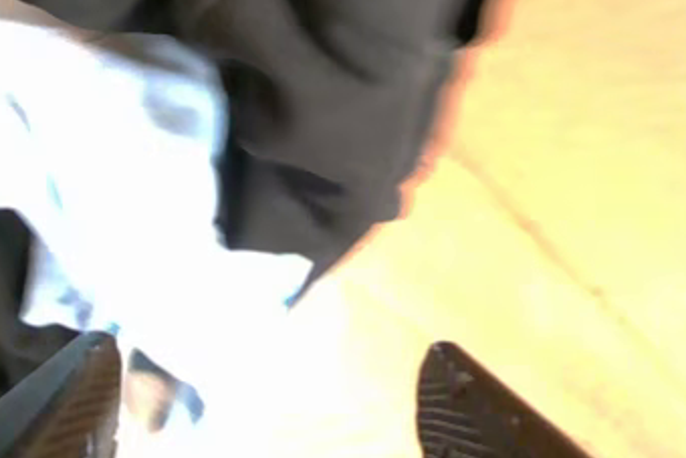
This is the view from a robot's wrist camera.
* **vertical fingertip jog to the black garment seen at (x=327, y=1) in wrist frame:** 0.034 m up
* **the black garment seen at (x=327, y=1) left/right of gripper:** right
